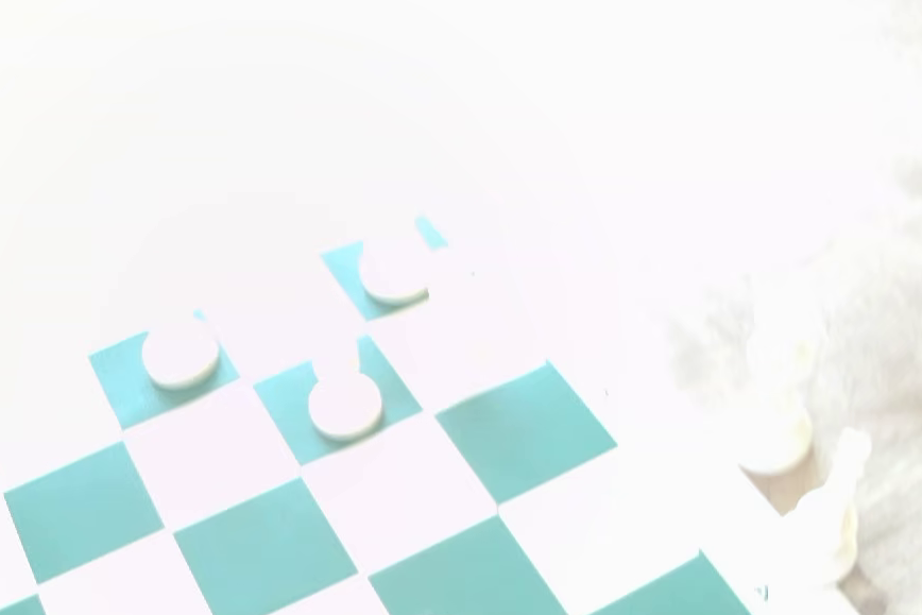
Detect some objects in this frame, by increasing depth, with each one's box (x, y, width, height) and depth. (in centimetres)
- white chess piece: [782, 429, 90, 155], 27.2 cm
- white chess piece: [734, 286, 87, 190], 30.2 cm
- white checkers disc: [730, 404, 83, 73], 30.3 cm
- white chess piece: [308, 342, 75, 100], 33.6 cm
- white chess piece: [141, 315, 79, 76], 35.6 cm
- white chess piece: [358, 224, 74, 83], 36.5 cm

